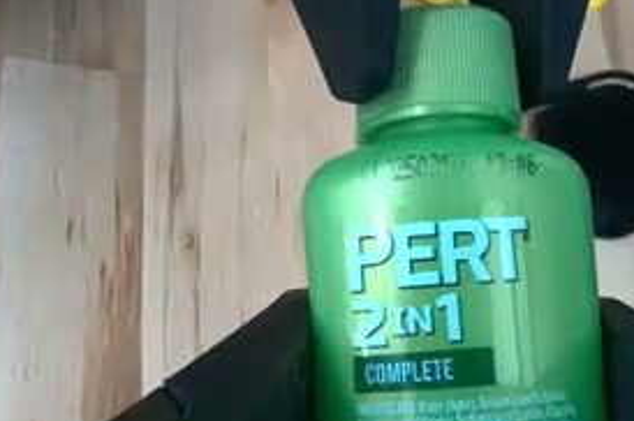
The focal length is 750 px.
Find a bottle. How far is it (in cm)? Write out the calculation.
Pixel: (459, 392)
Edge pixels: (312, 322), (597, 310)
Apparent span = √((597 − 312)² + (322 − 310)²) = 285 px
True span ≈ 3.5 cm
Distance = focal length × true span ÷ apparent span = 750 × 3.5 ÷ 285 = 9.2 cm
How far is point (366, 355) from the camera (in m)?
0.088
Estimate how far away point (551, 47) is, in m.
0.101
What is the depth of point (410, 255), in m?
0.088
